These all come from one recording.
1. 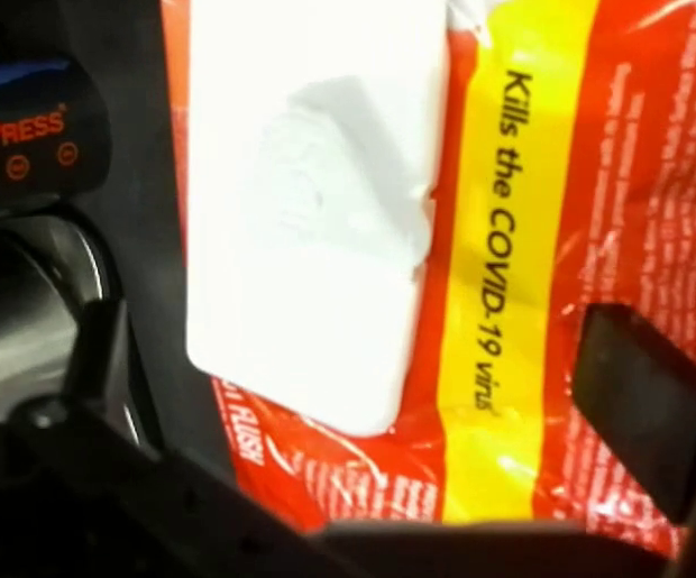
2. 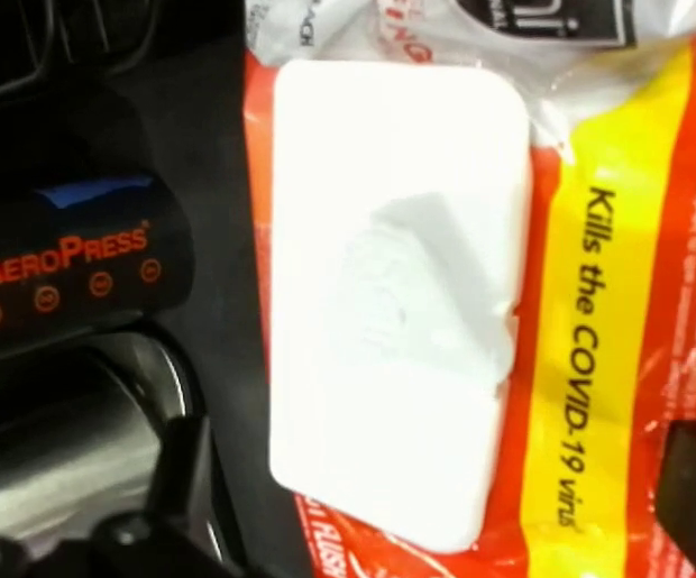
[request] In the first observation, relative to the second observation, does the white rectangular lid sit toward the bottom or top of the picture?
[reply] top
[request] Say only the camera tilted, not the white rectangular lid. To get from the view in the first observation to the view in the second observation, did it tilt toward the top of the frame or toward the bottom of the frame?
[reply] toward the top of the frame
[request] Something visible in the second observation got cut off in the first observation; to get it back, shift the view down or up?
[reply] up
